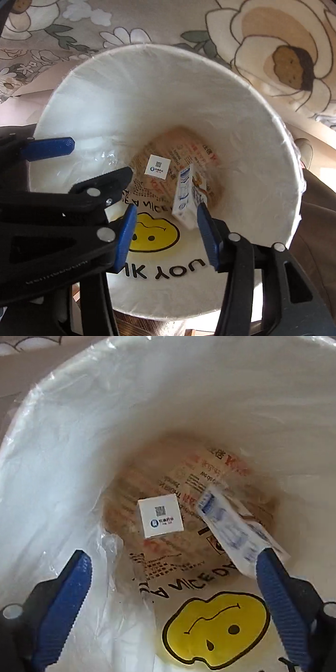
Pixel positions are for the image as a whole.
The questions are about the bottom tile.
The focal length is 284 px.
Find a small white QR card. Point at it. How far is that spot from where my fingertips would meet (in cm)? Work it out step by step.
Where the fingertips would meet: at (176, 557), depth ≈ 13.1 cm
Small white QR card: at (161, 517), depth ≈ 30.2 cm
Ahead = object depth − fingertip depth = 30.2 − 13.1 = 17.1 cm
Right of the fingertips ≈ -1.7 cm
Down from the fingertips ≈ 0.1 cm
Straight-line distance = √(ahead² + right² + down²) = √(17.1² + (-1.7)² + 0.1²) = 17.2 cm
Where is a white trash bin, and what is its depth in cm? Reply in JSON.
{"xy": [266, 393], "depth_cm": 16.2}
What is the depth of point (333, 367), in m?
0.107
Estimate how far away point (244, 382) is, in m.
0.151
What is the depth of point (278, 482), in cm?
30.3
